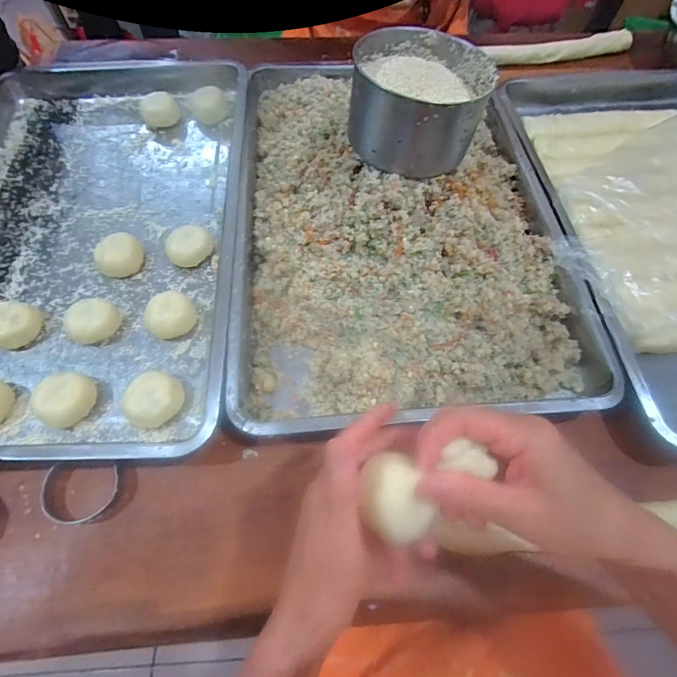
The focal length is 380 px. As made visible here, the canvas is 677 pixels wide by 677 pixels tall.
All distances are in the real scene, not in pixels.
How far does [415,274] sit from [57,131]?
24.64 inches

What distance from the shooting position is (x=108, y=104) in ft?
2.031

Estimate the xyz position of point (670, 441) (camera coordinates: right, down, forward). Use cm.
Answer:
(30.5, 9.5, 34.9)

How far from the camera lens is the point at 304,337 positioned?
428mm

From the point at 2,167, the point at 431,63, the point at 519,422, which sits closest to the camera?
the point at 519,422

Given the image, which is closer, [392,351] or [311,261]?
[392,351]

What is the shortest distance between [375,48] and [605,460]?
1.635ft

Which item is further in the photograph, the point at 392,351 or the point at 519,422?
the point at 392,351

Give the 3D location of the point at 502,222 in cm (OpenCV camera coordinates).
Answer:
(19.4, -13.7, 44.9)

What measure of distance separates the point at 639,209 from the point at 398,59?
0.351m

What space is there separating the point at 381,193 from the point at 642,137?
462 millimetres

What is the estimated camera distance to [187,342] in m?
0.441

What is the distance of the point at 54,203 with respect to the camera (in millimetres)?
542

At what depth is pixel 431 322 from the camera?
15.07 inches

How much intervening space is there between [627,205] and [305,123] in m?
0.435

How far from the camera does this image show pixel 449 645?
0.394m

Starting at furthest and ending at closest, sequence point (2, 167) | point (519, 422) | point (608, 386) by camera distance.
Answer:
point (2, 167) > point (608, 386) > point (519, 422)

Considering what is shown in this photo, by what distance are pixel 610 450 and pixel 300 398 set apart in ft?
1.086

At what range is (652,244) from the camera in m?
0.464

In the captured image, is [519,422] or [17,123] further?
[17,123]

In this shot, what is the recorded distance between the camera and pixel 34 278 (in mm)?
472

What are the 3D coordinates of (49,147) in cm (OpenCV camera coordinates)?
(-44.7, -29.5, 58.8)

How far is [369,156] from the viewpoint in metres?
0.402
